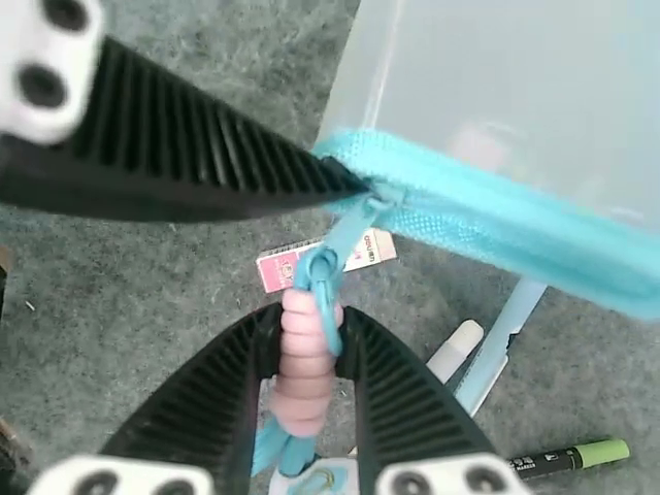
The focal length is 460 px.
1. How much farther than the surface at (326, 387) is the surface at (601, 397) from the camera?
0.113 metres
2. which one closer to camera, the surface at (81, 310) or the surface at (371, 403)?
the surface at (371, 403)
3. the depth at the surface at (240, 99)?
0.205 metres
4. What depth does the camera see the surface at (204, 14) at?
0.200 metres
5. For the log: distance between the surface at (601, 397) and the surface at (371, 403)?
0.191 metres
